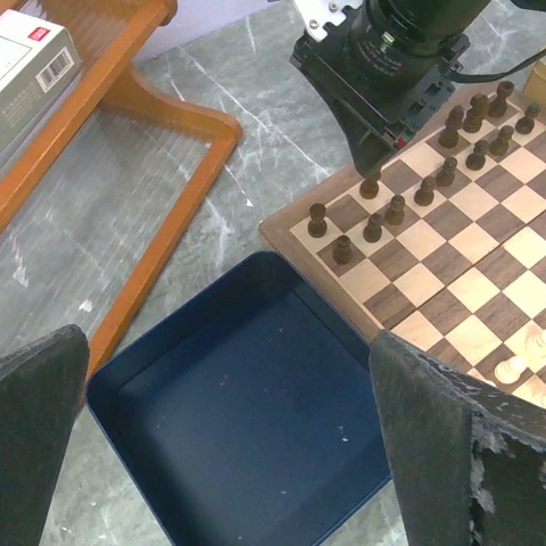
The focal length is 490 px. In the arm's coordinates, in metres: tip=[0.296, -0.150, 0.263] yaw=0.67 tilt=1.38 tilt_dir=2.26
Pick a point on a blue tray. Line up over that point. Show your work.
Blue tray: at (232, 400)
Going straight down, the gripper lands at: (273, 455)
Gap right in the picture ~ -0.032 m
Gap up in the picture ~ 0.042 m
Picture right, in the arm's axes = (cos(yaw), sin(yaw)) = (cos(0.67), sin(0.67)) = (0.784, 0.621)
Picture up, in the arm's axes = (-sin(yaw), cos(yaw)) = (-0.621, 0.784)
Move = gap right * picture right + gap up * picture up = -0.032 * (0.784, 0.621) + 0.042 * (-0.621, 0.784) = (-0.051, 0.013) m
New position = tip + move = (0.296, -0.150) + (-0.051, 0.013) = (0.245, -0.137) m
Distance to move = sqrt((-0.051)**2 + 0.013**2) = 0.053 m
Already lined up (within 0.02 m)? 0.053 >= 0.02, so no
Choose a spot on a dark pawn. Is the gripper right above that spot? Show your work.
Dark pawn: at (477, 158)
Going straight down, the gripper lands at: (273, 455)
Gap right in the picture ~ 0.186 m
Gap up in the picture ~ 0.240 m
Picture right, in the arm's axes = (cos(yaw), sin(yaw)) = (cos(0.67), sin(0.67)) = (0.784, 0.621)
Picture up, in the arm's axes = (-sin(yaw), cos(yaw)) = (-0.621, 0.784)
Move = gap right * picture right + gap up * picture up = 0.186 * (0.784, 0.621) + 0.240 * (-0.621, 0.784) = (-0.003, 0.304) m
New position = tip + move = (0.296, -0.150) + (-0.003, 0.304) = (0.293, 0.154) m
Distance to move = sqrt((-0.003)**2 + 0.304**2) = 0.304 m
Lined up (within 0.02 m)? 0.304 >= 0.02, so no
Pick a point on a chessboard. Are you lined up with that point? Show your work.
Chessboard: at (518, 255)
Going straight down, the gripper lands at: (273, 455)
Gap right in the picture ~ 0.203 m
Gap up in the picture ~ 0.149 m
Picture right, in the arm's axes = (cos(yaw), sin(yaw)) = (cos(0.67), sin(0.67)) = (0.784, 0.621)
Picture up, in the arm's axes = (-sin(yaw), cos(yaw)) = (-0.621, 0.784)
Move = gap right * picture right + gap up * picture up = 0.203 * (0.784, 0.621) + 0.149 * (-0.621, 0.784) = (0.067, 0.243) m
New position = tip + move = (0.296, -0.150) + (0.067, 0.243) = (0.363, 0.093) m
Distance to move = sqrt(0.067**2 + 0.243**2) = 0.252 m
Lined up (within 0.02 m)? 0.252 >= 0.02, so no
